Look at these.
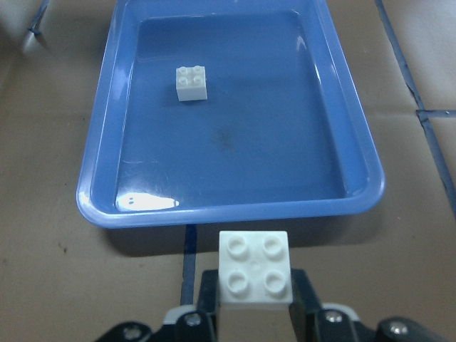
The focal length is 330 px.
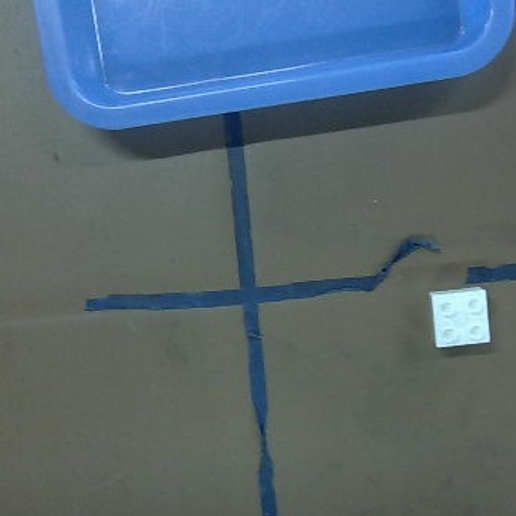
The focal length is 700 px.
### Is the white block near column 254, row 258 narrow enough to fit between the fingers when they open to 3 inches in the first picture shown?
Yes

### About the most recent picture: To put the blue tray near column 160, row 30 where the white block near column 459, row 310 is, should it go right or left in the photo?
Right

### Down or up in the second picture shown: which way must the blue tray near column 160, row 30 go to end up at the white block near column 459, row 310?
Down

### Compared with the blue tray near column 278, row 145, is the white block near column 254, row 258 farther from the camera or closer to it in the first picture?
Closer

